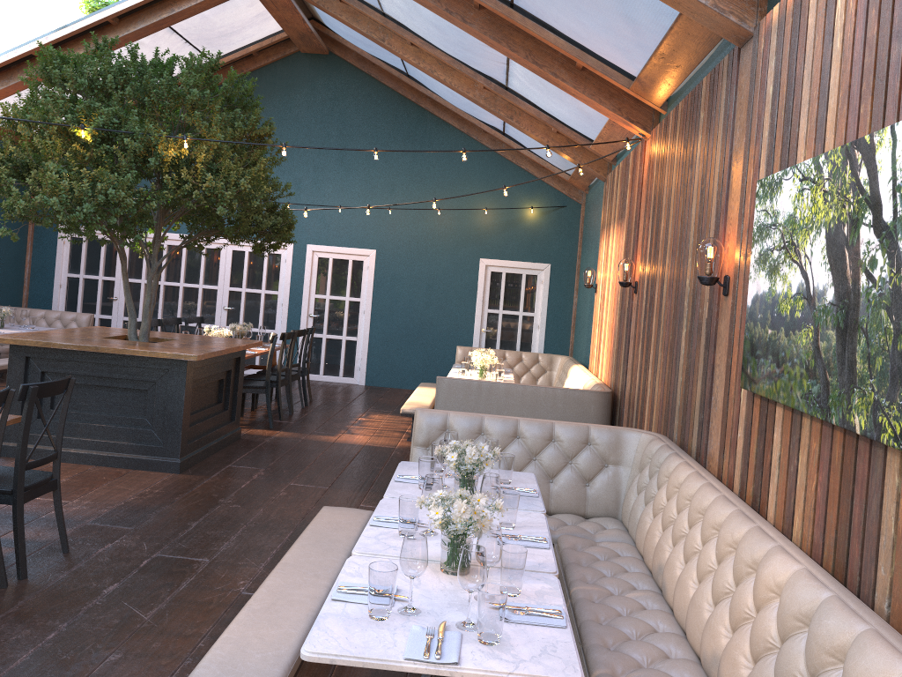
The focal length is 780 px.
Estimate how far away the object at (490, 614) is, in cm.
232.0
